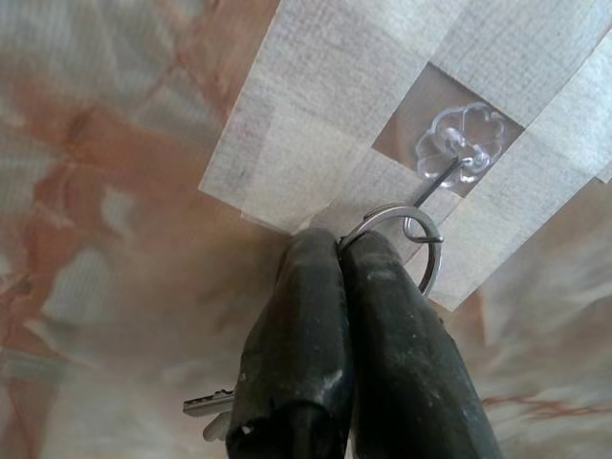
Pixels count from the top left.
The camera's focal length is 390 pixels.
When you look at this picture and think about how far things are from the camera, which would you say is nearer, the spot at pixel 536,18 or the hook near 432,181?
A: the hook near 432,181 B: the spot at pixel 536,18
B: the spot at pixel 536,18
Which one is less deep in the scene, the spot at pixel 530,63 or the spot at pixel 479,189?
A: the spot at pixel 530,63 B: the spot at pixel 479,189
A: the spot at pixel 530,63
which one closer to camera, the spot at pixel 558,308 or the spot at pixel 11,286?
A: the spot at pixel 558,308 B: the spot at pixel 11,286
B: the spot at pixel 11,286
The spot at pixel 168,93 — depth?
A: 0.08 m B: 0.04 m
A: 0.08 m
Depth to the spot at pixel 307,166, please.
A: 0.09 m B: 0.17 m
A: 0.09 m
